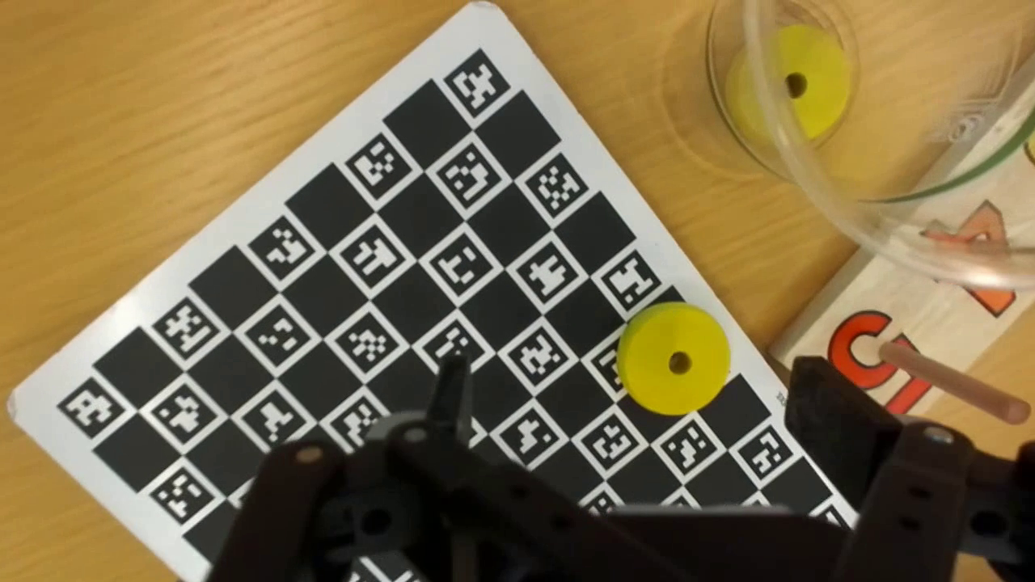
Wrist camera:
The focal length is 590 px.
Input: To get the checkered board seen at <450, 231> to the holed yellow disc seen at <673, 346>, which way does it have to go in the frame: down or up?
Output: down
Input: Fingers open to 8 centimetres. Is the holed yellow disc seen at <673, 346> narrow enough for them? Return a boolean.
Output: true
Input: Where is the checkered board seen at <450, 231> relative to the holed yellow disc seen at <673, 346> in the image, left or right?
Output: left
